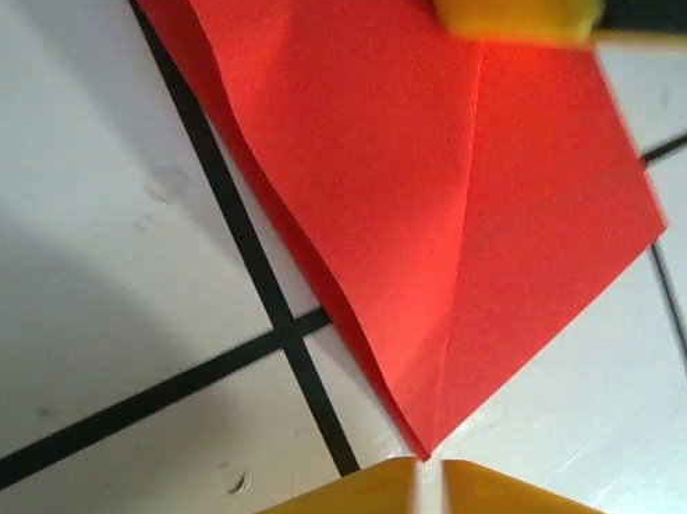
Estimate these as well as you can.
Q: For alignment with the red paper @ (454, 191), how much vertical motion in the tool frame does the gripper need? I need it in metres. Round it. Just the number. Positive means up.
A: 0.04
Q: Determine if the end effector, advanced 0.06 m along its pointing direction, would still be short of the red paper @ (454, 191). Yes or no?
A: No
